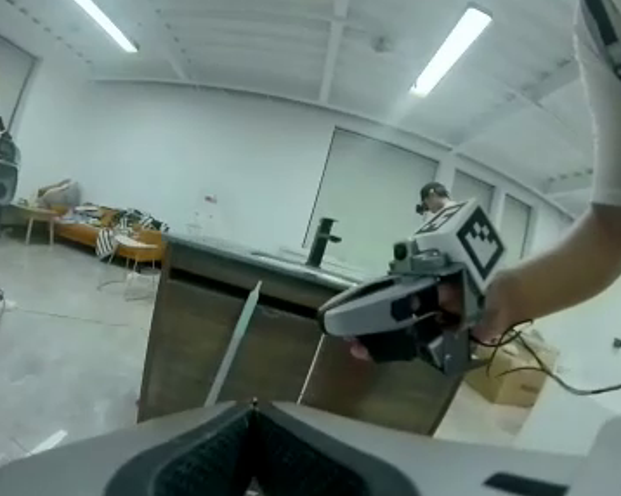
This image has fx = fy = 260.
Input: Can you tell if point [490, 165] is more than 5 m away from the camera? Reply YES or NO.
Output: NO
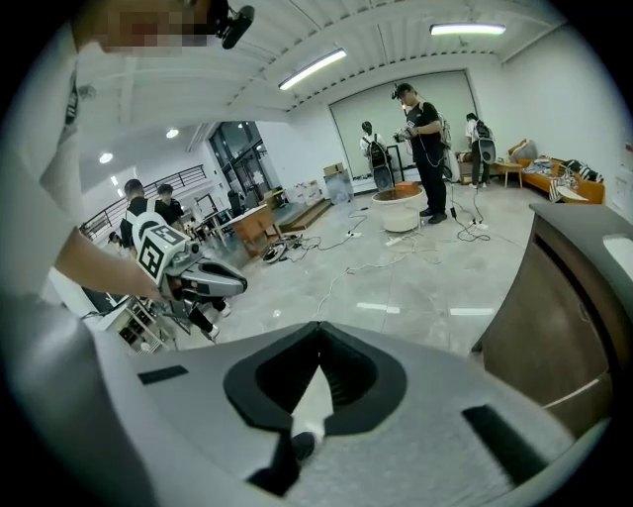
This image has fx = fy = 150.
Input: Can you tell if point [246, 239] is more than 5.9 m away from the camera? Reply YES or NO.
Output: NO
